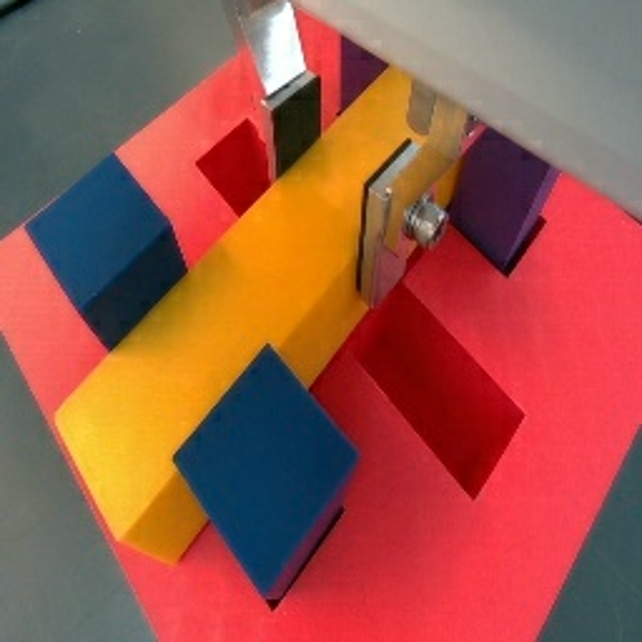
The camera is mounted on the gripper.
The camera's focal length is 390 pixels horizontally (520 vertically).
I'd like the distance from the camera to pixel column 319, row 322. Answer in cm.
roughly 12.5 cm
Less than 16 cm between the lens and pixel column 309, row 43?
no
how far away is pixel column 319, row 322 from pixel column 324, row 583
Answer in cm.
roughly 6.5 cm
